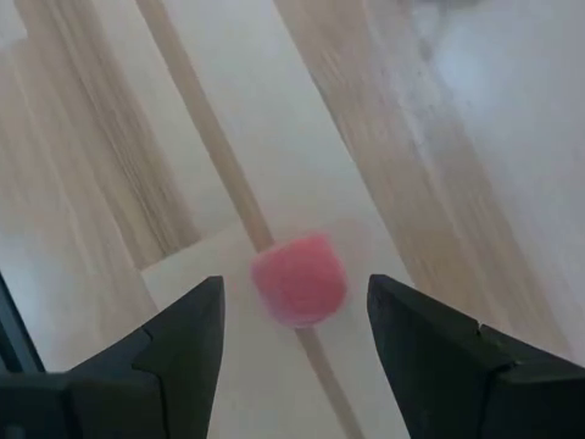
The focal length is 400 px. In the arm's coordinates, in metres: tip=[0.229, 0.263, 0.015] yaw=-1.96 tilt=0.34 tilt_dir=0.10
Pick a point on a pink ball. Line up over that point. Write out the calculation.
Pink ball: pixel (297, 268)
Where the gripper would land: (303, 274)
Error right in the image ~ -0.002 m
Error up in the image ~ 0.001 m
Image right, in the arm's axes = (cos(yaw), sin(yaw)) = (cos(-1.96), sin(-1.96)) = (-0.379, -0.925)
Image up, in the arm's axes = (-sin(yaw), cos(yaw)) = (0.925, -0.379)
Move = error right * image right + error up * image up = -0.002 * (-0.379, -0.925) + 0.001 * (0.925, -0.379) = (0.002, 0.001) m
Target = tip + move = (0.229, 0.263) + (0.002, 0.001) = (0.231, 0.264) m
Distance to move = sqrt(0.002**2 + 0.001**2) = 0.002 m
Lined up already (within 0.02 m)? 0.002 < 0.02, so yes
